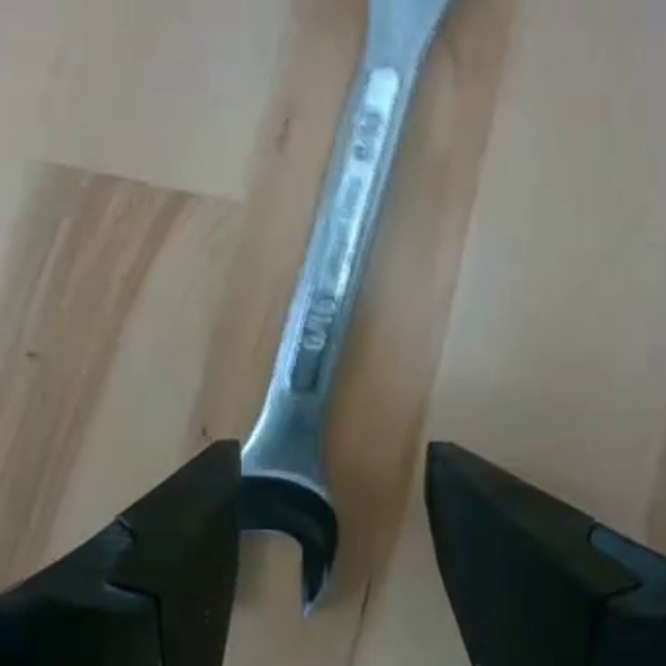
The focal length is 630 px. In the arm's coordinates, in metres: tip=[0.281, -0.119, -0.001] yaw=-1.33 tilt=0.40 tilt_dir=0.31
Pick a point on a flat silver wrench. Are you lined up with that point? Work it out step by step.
Flat silver wrench: at (330, 310)
Spot straight below the gripper: (334, 462)
Error right in the picture ≈ 0.000 m
Error up in the picture ≈ 0.028 m
Picture right, in the arm's axes = (cos(yaw), sin(yaw)) = (cos(-1.33), sin(-1.33)) = (0.238, -0.971)
Picture up, in the arm's axes = (-sin(yaw), cos(yaw)) = (0.971, 0.238)
Move = error right * picture right + error up * picture up = 0.000 * (0.238, -0.971) + 0.028 * (0.971, 0.238) = (0.027, 0.007) m
Goal = tip + move = (0.281, -0.119) + (0.027, 0.007) = (0.308, -0.112) m
Length of the move = sqrt(0.027^2 + 0.007^2) = 0.028 m
Lined up (within 0.02 m)? 0.028 >= 0.02, so no
